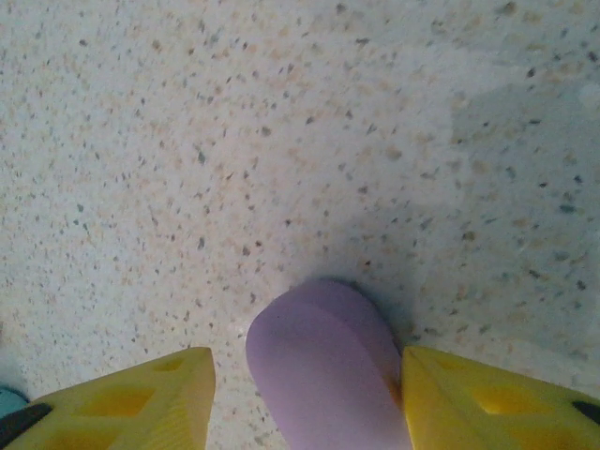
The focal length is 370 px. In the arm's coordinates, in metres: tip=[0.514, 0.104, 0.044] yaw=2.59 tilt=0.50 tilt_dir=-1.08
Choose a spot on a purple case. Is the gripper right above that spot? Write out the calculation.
Purple case: at (323, 376)
Spot straight below the gripper: (312, 357)
Offset right in the picture ~ 0.003 m
Offset up in the picture ~ -0.005 m
Picture right, in the arm's axes = (cos(yaw), sin(yaw)) = (cos(2.59), sin(2.59)) = (-0.852, 0.524)
Picture up, in the arm's axes = (-sin(yaw), cos(yaw)) = (-0.524, -0.852)
Move = offset right * picture right + offset up * picture up = 0.003 * (-0.852, 0.524) + (-0.005) * (-0.524, -0.852) = (0.000, 0.006) m
Target = tip + move = (0.514, 0.104) + (0.000, 0.006) = (0.514, 0.110) m
Length of the move = sqrt(0.000**2 + 0.006**2) = 0.006 m
Lined up (within 0.02 m)? 0.006 < 0.02, so yes
